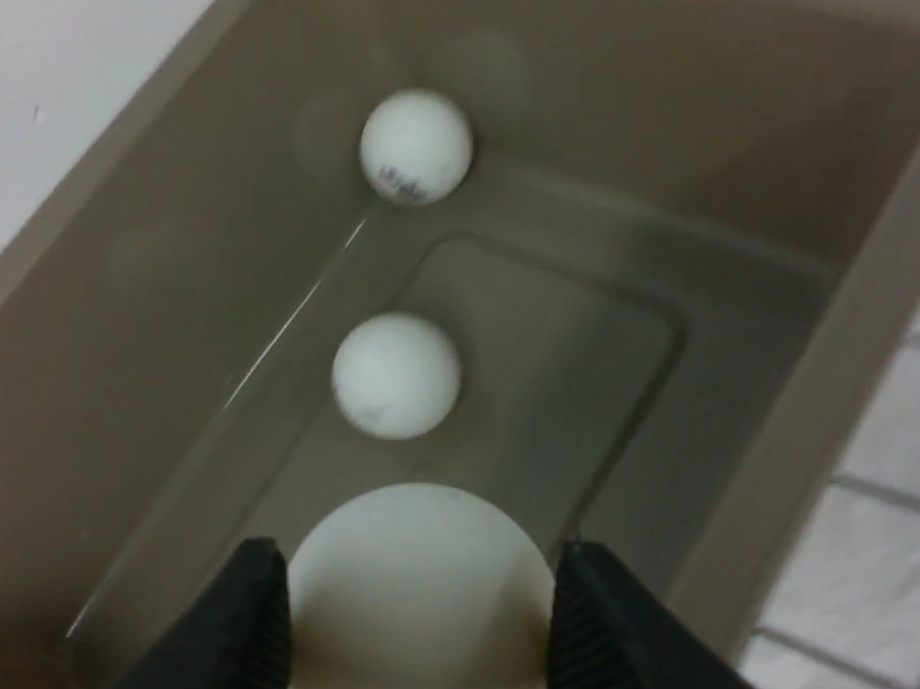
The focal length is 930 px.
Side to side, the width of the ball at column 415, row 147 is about 4.1 cm.
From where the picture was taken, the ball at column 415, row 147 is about 32.7 cm away.
